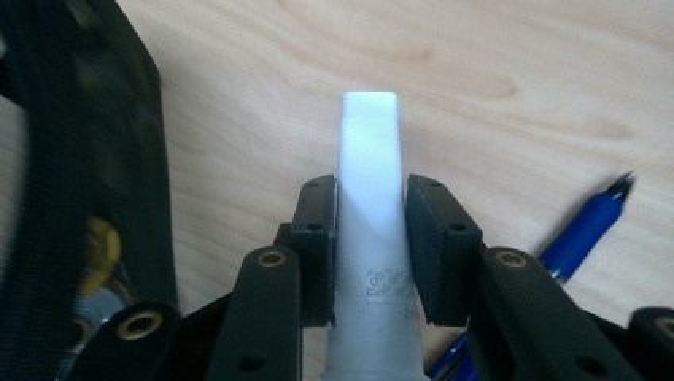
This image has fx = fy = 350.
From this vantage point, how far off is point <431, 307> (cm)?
7.9
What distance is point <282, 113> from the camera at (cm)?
15.8
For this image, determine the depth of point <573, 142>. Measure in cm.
14.7
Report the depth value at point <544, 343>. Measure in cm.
4.9
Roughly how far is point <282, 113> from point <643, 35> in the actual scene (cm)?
17.7
